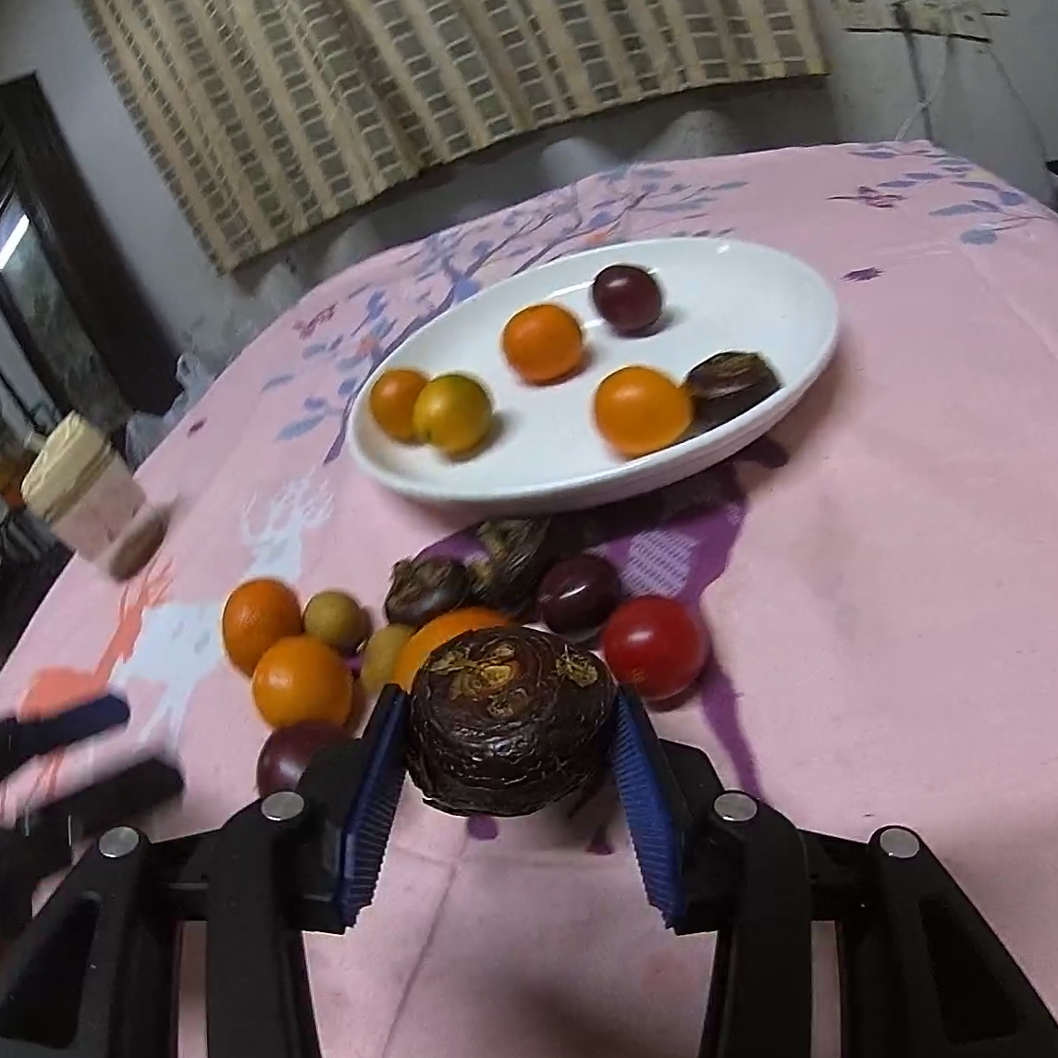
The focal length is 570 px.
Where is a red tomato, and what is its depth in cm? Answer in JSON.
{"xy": [654, 641], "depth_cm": 14.6}
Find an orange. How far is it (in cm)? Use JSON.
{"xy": [644, 411], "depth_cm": 20.7}
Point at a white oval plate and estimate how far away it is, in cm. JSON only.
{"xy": [731, 294], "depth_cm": 28.8}
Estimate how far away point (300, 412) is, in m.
0.43
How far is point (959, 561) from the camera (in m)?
0.14
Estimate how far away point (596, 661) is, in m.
0.12
